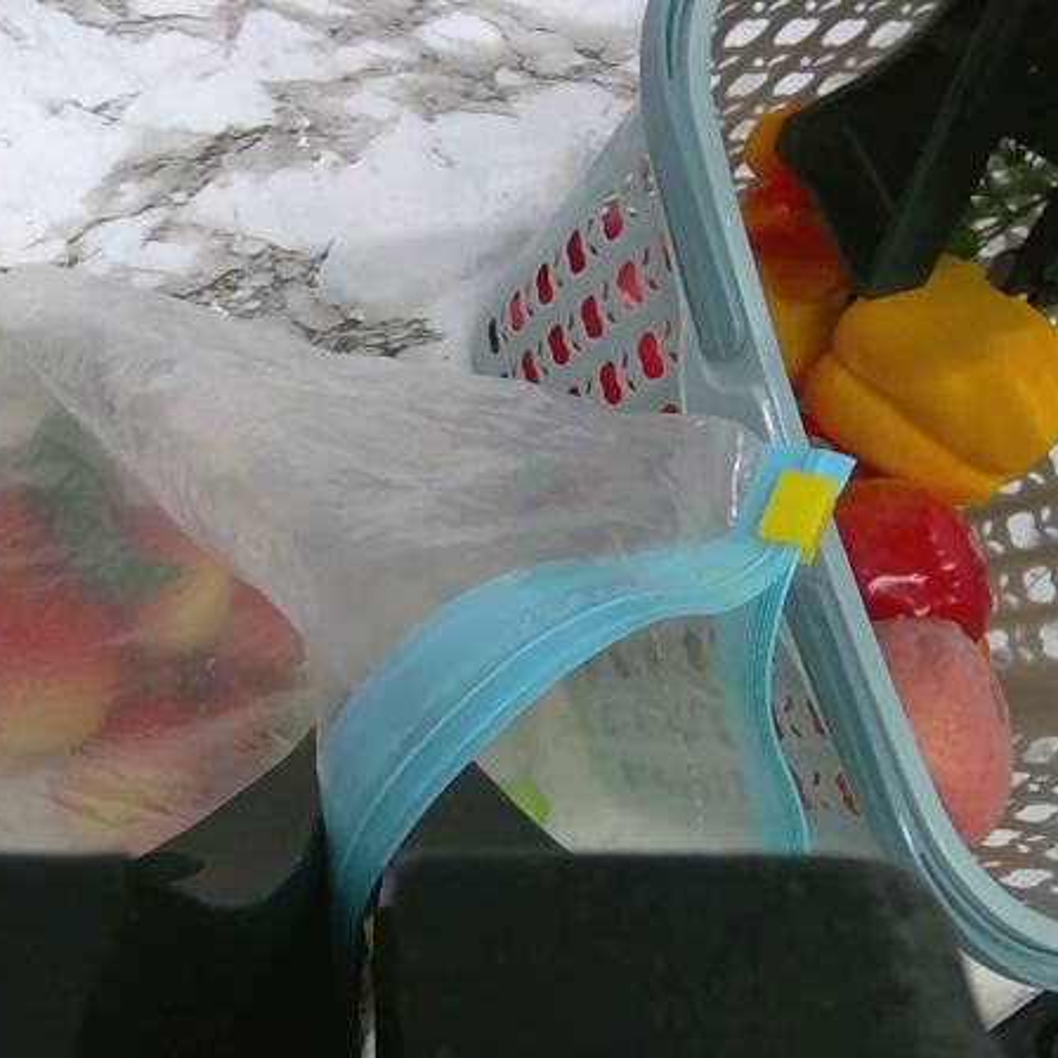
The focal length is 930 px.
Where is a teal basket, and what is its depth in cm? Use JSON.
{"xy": [629, 308], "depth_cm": 27.2}
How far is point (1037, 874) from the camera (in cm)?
25.7
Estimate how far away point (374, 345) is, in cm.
37.0
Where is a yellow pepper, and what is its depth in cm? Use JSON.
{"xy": [945, 383], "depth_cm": 31.0}
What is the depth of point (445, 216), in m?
0.394
